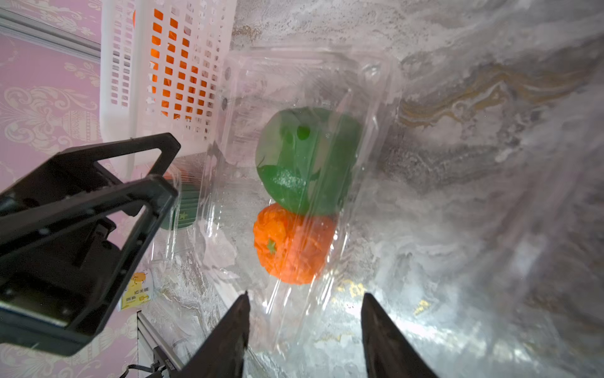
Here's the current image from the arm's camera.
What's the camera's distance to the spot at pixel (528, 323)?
10.2cm
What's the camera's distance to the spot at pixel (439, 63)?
12.7cm
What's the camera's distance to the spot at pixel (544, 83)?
9.9cm
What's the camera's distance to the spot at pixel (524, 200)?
10.3cm
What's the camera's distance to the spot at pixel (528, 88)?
10.2cm
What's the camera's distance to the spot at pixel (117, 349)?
61.2cm
